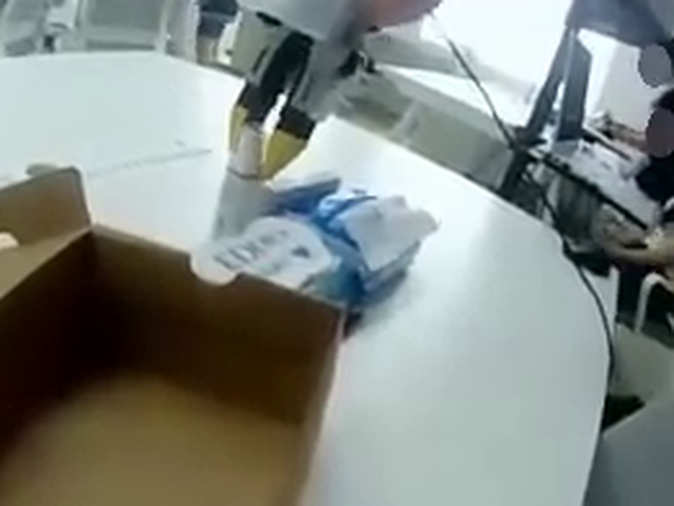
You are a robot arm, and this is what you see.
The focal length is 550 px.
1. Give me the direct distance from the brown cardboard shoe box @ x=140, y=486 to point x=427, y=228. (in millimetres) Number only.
377
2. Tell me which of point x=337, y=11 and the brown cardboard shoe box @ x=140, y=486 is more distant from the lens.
point x=337, y=11
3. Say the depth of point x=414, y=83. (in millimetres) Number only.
2570
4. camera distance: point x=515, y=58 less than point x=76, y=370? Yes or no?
No
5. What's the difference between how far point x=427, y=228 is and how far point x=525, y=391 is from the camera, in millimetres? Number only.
74
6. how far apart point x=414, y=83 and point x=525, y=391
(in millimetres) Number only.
2314
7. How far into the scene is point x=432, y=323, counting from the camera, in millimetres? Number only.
505
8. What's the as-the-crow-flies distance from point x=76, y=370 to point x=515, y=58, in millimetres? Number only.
4804
